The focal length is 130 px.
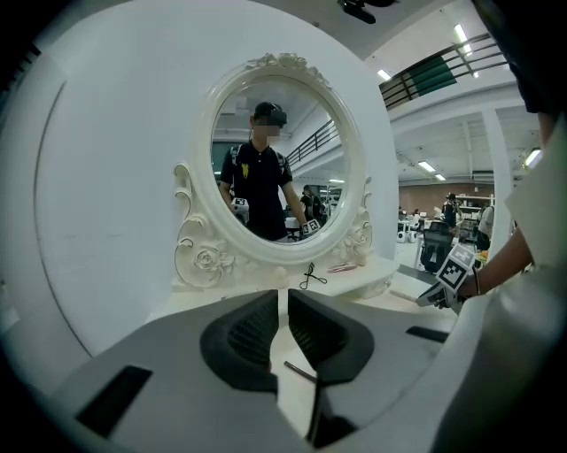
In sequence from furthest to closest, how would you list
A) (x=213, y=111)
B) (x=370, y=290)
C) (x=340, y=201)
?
(x=340, y=201)
(x=370, y=290)
(x=213, y=111)

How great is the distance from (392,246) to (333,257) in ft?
1.545

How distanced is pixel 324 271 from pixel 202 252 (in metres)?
0.369

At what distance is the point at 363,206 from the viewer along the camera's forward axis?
1.502ft

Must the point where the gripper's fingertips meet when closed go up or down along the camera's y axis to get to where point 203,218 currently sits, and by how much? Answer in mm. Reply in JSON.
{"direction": "up", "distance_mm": 68}

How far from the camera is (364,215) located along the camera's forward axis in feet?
1.514

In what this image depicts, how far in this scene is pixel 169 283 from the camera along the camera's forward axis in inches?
11.95

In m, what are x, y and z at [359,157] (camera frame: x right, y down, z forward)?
(0.284, -0.252, 0.423)

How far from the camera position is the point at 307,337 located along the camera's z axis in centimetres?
7.6

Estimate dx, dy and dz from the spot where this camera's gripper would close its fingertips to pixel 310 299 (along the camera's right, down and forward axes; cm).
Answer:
(1.1, -0.2, -2.6)

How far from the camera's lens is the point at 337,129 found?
433mm

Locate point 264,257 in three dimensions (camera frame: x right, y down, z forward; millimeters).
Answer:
(-47, 87, 344)

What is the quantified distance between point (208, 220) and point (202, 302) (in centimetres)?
19.6

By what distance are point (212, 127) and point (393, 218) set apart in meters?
0.879

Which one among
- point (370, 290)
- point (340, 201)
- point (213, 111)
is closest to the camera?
point (213, 111)

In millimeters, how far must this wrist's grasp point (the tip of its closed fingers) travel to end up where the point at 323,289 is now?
263

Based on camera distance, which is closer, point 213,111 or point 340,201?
point 213,111

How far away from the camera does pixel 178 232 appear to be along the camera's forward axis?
0.911 ft

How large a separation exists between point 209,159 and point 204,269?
0.869 ft

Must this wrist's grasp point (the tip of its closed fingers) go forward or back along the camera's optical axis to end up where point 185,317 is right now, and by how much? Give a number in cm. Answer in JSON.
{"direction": "back", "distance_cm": 5.4}

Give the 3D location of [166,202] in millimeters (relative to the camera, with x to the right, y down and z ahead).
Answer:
(-309, -61, 288)

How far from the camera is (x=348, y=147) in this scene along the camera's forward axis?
433 millimetres

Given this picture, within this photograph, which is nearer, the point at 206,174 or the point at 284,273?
the point at 206,174

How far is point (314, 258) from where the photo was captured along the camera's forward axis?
39.9 cm

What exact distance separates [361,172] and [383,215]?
0.272m

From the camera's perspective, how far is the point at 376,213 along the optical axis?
527mm

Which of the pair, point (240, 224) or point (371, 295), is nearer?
point (240, 224)
